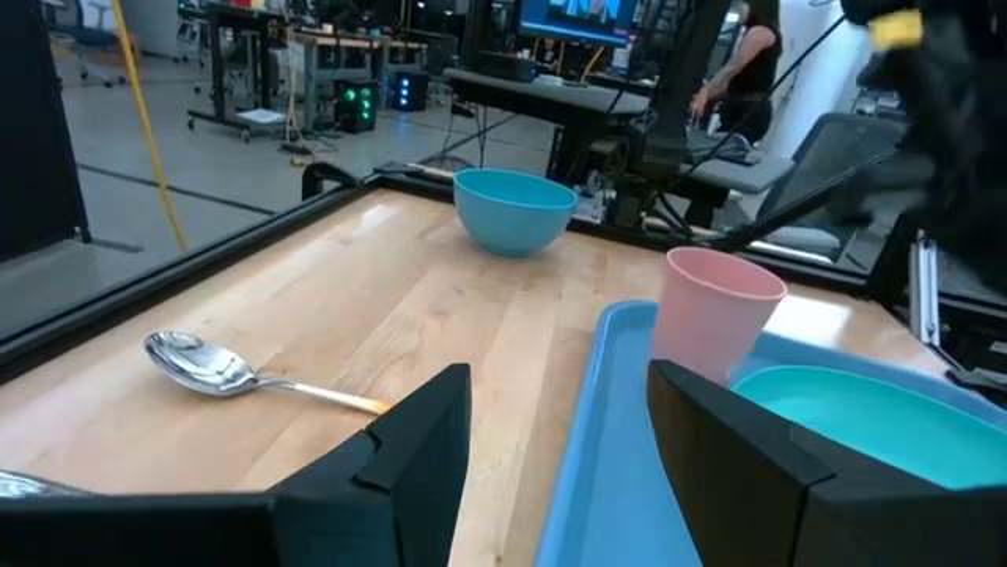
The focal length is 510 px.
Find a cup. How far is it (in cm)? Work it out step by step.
Location: (715, 322)
Opposite edges: (661, 294), (758, 332)
Size in pixels = √((758 - 661)² + (332 - 294)²) = 104 px
Real size ≈ 7.2 cm
Distance from the camera = focal length · real size / size in pixels = 510 · 7.2 / 104 = 35.3 cm
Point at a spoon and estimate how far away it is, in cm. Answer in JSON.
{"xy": [197, 363], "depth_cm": 31.6}
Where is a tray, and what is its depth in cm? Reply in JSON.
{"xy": [614, 522], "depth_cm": 28.5}
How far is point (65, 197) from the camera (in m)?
2.230
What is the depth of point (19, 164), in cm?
200.6
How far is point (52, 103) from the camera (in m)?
2.080
